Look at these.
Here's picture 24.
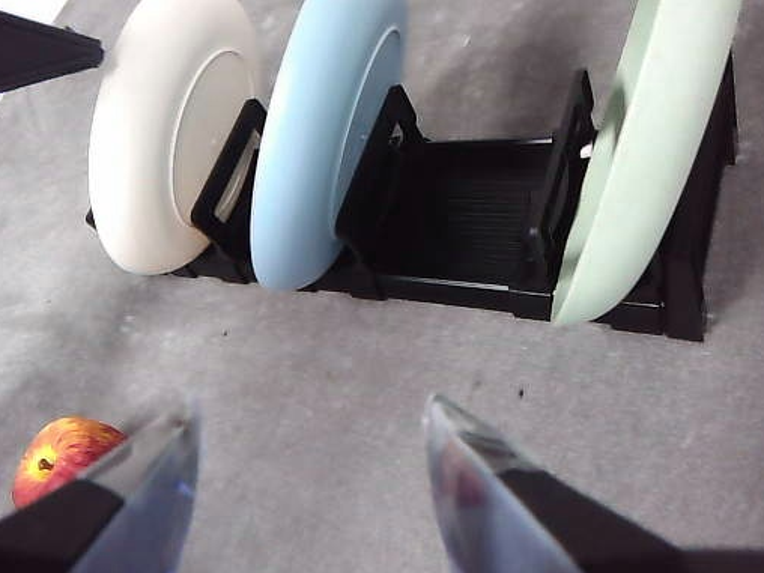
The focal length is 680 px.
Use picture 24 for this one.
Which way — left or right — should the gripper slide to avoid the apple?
right
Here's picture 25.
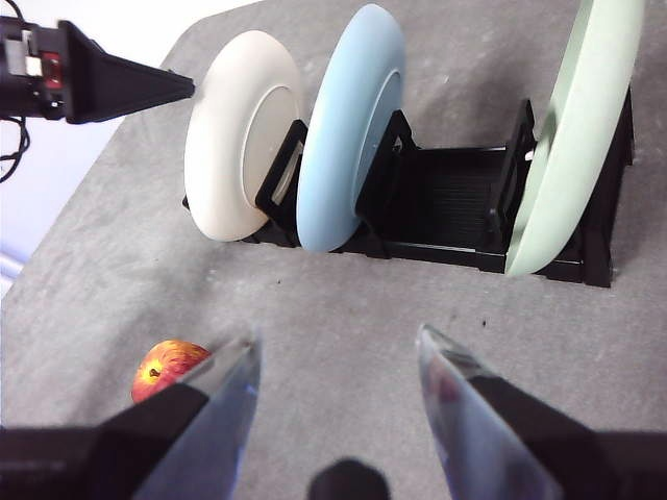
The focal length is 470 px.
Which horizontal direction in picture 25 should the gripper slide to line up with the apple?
left
